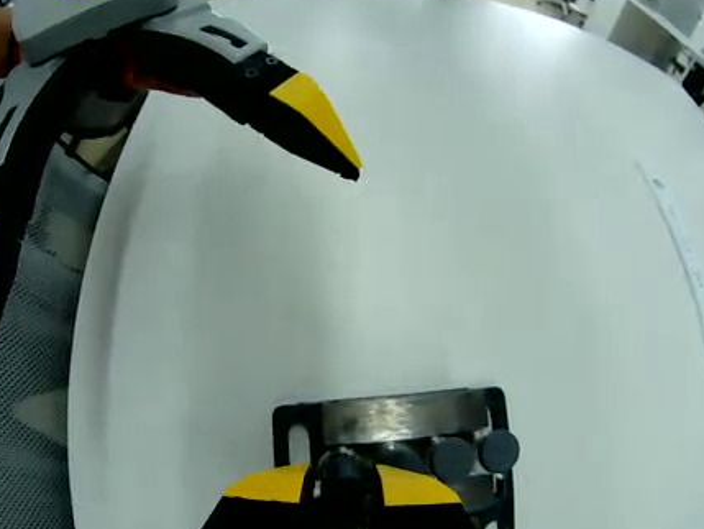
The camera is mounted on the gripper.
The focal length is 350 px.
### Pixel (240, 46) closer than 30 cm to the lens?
yes

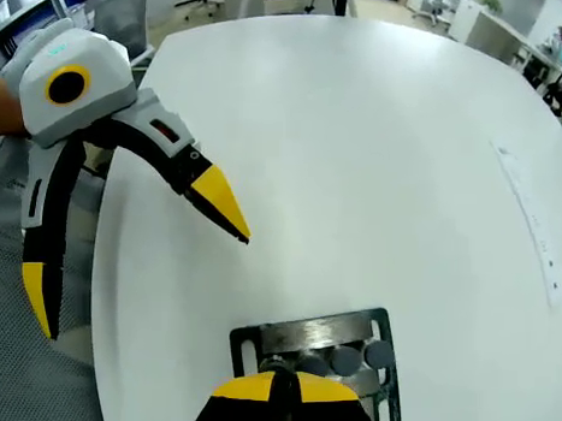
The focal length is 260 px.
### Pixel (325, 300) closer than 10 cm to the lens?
no

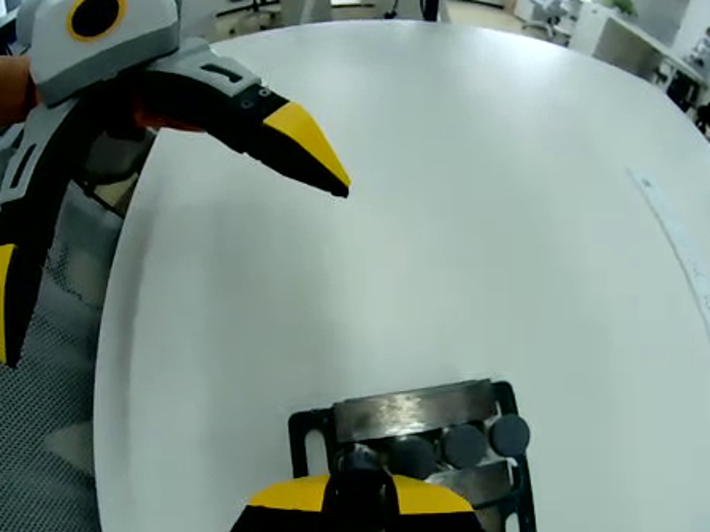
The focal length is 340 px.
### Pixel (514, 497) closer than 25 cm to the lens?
yes

